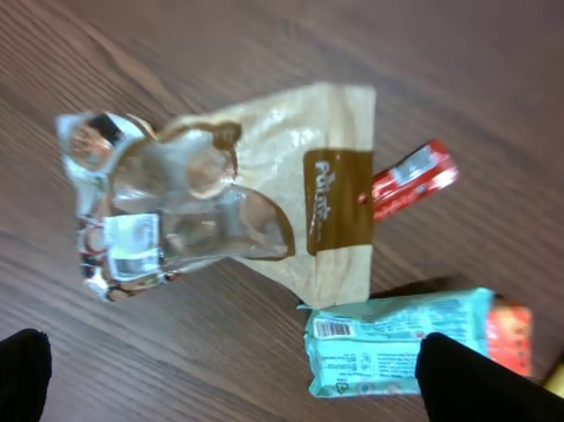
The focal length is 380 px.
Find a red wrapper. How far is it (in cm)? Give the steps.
Position in the image: (411, 182)
Edges: (373, 196), (450, 157)
Size in the image = sqrt((450 - 373)^2 + (196 - 157)^2) = 86 px
True size ≈ 6.3 cm
Distance = focal length * true size / size in the image = 380 * 6.3 / 86 = 27.8 cm
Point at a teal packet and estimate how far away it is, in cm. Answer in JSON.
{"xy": [399, 343], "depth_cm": 27.0}
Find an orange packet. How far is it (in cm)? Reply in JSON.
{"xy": [510, 330], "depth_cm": 27.4}
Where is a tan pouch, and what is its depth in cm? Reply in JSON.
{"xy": [316, 200], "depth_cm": 25.1}
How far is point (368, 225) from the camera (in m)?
0.28
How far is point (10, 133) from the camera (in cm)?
29.1
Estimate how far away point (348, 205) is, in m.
0.27
